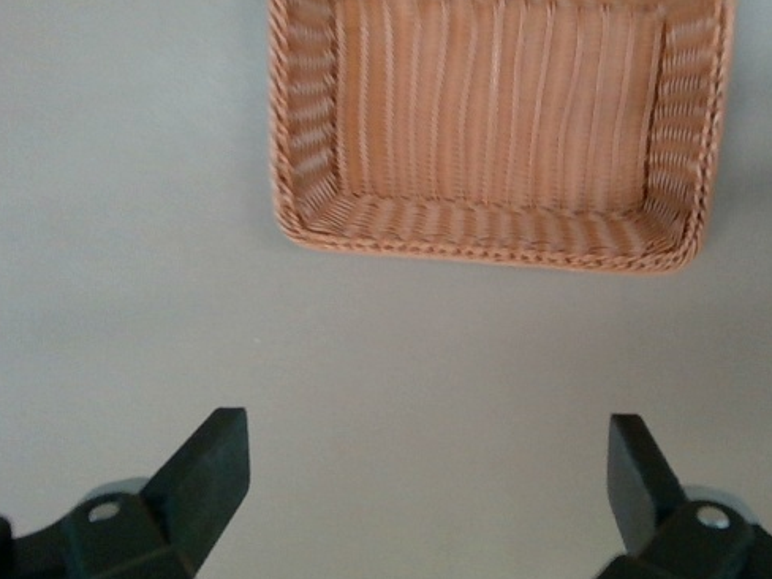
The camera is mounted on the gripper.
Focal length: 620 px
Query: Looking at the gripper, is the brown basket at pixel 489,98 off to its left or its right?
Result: Right
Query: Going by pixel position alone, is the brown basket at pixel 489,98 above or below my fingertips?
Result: Above
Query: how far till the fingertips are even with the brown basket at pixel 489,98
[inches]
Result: Approximately 14.6 inches
